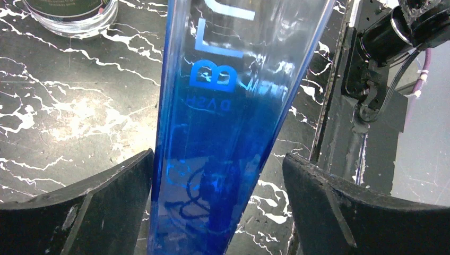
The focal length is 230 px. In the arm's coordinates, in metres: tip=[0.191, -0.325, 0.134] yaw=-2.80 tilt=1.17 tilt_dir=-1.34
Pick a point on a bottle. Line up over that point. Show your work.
Bottle: pixel (77, 18)
Spot straight below the gripper: (217, 157)
Offset right in the image ≈ -0.129 m
Offset up in the image ≈ 0.150 m
Image right, in the arm's axes = (cos(yaw), sin(yaw)) = (cos(-2.80), sin(-2.80)) = (-0.942, -0.335)
Image up, in the arm's axes = (-sin(yaw), cos(yaw)) = (0.335, -0.942)
Move = offset right * image right + offset up * image up = -0.129 * (-0.942, -0.335) + 0.150 * (0.335, -0.942) = (0.172, -0.098) m
New position = tip + move = (0.191, -0.325) + (0.172, -0.098) = (0.363, -0.423) m
Distance to move = sqrt(0.172^2 + (-0.098)^2) = 0.198 m
Lined up already (within 0.02 m)? 0.198 >= 0.02, so no
